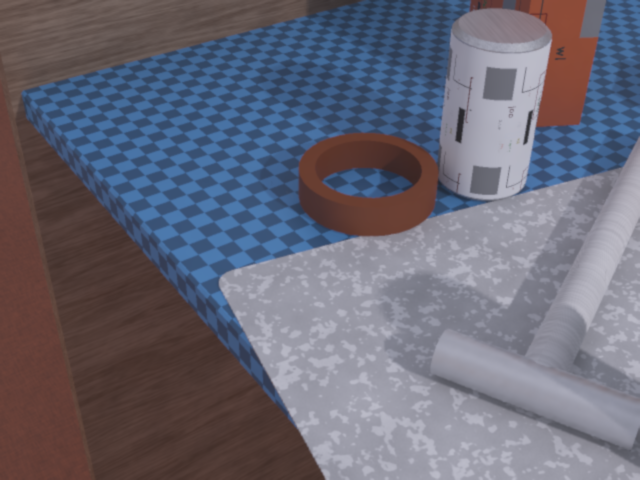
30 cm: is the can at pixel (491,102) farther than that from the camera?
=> Yes.
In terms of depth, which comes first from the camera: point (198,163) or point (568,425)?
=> Point (568,425).
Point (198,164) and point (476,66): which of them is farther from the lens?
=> Point (198,164).
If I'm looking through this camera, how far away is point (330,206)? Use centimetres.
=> About 59.4 cm.
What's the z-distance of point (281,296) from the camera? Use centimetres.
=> About 54.8 cm.
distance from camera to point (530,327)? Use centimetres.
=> About 52.8 cm.
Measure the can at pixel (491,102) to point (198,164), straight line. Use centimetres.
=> About 22.8 cm.
